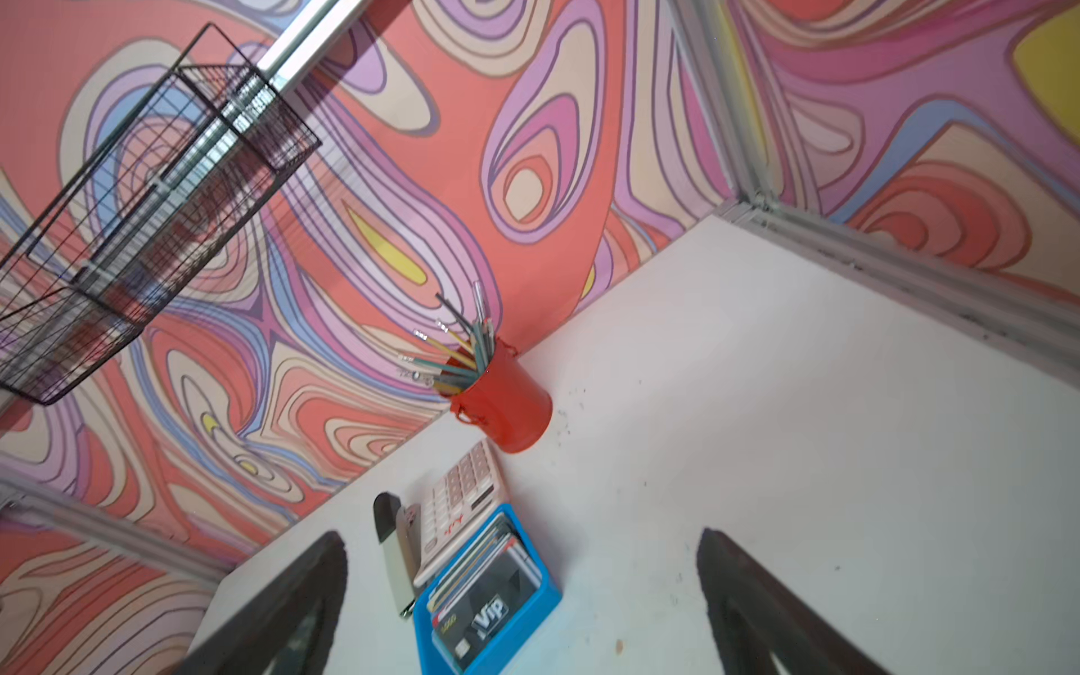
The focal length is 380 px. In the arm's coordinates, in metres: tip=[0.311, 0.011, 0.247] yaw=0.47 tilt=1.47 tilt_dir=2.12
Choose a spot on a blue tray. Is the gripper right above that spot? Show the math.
Blue tray: pixel (525, 620)
Where the gripper would land: below the image
Gap right in the image ≈ -0.145 m
Gap up in the image ≈ 0.083 m
Image right, in the arm's axes = (cos(yaw), sin(yaw)) = (cos(0.47), sin(0.47)) = (0.892, 0.453)
Image up, in the arm's axes = (-sin(yaw), cos(yaw)) = (-0.453, 0.892)
Move = gap right * image right + gap up * image up = -0.145 * (0.892, 0.453) + 0.083 * (-0.453, 0.892) = (-0.167, 0.008) m
New position = tip + move = (0.311, 0.011) + (-0.167, 0.008) = (0.144, 0.019) m
Distance to move = sqrt((-0.167)^2 + 0.008^2) = 0.167 m
Lined up (within 0.02 m)? 0.167 >= 0.02, so no
